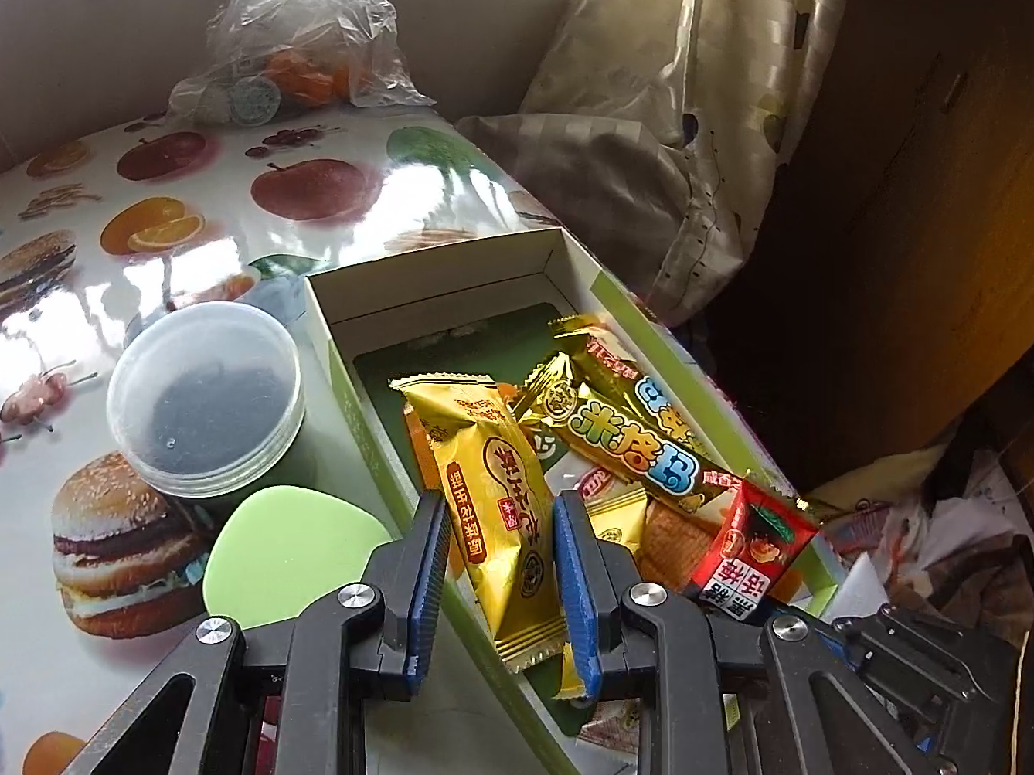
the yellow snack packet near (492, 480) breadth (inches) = 1
